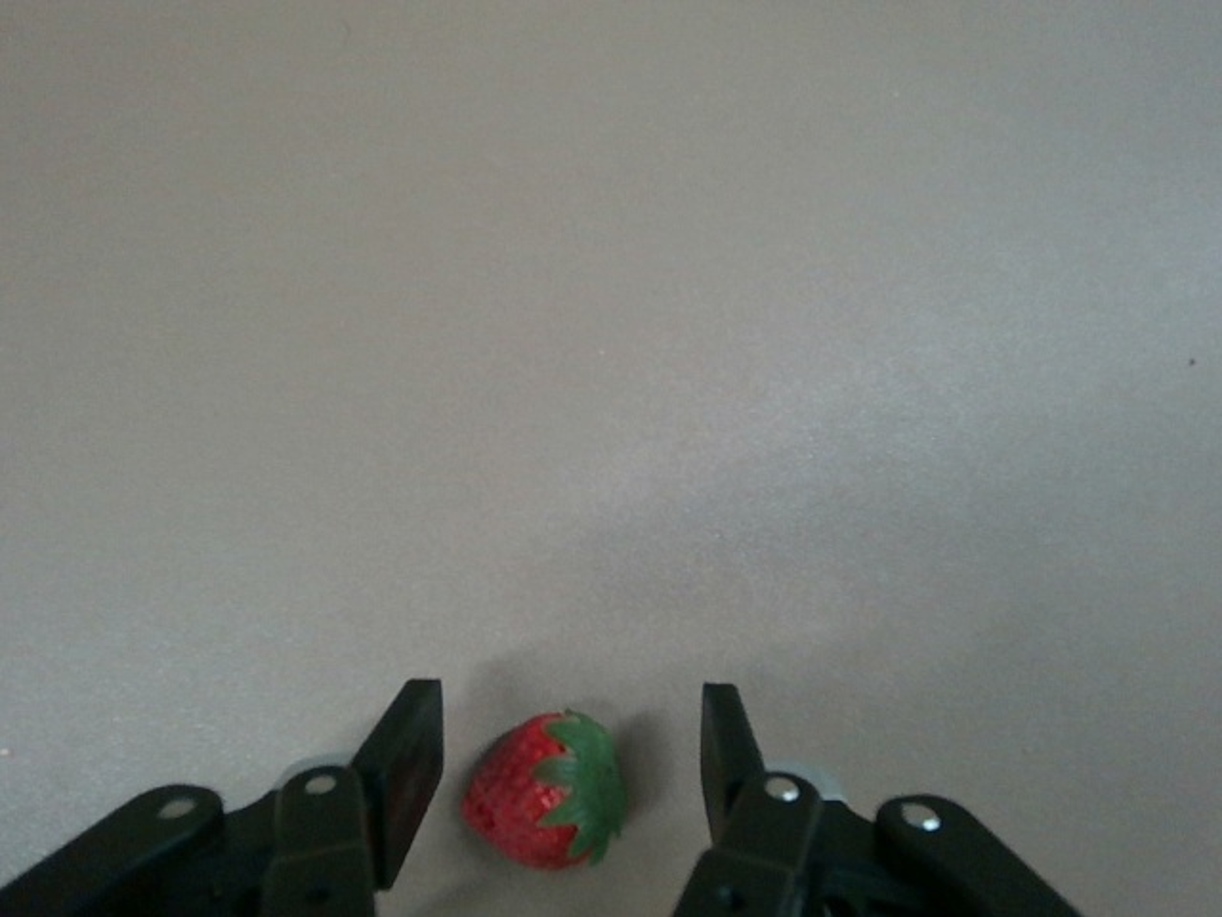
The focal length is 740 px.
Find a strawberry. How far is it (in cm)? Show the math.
Position in the image: (545, 793)
Edges: (508, 857), (602, 727)
Size in the image = sqrt((602 - 508)^2 + (857 - 727)^2) = 160 px
True size: about 3.1 cm
Distance from the camera = focal length * true size / size in the image = 740 * 3.1 / 160 = 14.3 cm
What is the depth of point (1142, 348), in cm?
22.5
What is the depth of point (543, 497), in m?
0.191
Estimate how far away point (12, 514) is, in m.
0.173
